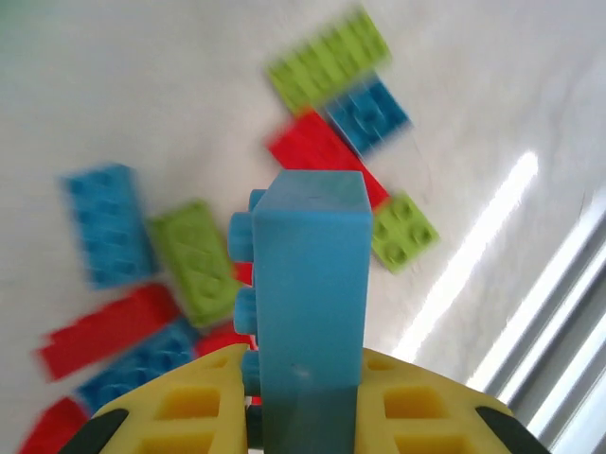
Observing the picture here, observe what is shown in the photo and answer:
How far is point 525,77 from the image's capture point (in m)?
0.209

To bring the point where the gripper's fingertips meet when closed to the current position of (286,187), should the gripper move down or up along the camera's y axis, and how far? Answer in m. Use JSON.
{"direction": "up", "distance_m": 0.043}

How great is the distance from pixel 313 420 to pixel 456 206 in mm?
172

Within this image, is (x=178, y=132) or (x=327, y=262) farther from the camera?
(x=178, y=132)

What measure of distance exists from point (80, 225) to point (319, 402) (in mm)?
174

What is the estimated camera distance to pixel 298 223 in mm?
58

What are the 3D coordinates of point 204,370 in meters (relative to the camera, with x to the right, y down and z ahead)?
(-0.019, 0.029, 0.076)

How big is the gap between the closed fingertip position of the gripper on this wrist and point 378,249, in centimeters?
11.0

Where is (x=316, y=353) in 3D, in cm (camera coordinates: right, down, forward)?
(0.3, 2.2, 6.6)

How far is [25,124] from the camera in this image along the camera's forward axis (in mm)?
214

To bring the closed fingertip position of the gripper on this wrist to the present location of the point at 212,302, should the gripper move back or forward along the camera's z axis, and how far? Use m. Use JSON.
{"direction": "forward", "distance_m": 0.110}

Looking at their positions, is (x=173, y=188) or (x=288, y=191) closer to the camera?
(x=288, y=191)

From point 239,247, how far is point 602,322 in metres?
0.239

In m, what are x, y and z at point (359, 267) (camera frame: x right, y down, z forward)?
(0.010, 0.006, 0.060)

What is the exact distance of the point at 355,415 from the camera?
0.060 m

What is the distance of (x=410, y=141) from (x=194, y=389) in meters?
0.182

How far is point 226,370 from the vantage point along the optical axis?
0.251ft

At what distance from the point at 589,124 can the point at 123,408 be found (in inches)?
10.23

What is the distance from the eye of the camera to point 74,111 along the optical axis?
0.214 m

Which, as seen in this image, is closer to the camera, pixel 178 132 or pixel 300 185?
pixel 300 185

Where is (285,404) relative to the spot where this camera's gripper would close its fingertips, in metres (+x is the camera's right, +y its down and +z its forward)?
(-0.003, -0.002, -0.023)

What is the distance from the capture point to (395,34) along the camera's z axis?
0.210 meters

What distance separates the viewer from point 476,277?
0.210 metres

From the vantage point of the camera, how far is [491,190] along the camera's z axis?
21.0 cm

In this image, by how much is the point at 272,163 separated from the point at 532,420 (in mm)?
211
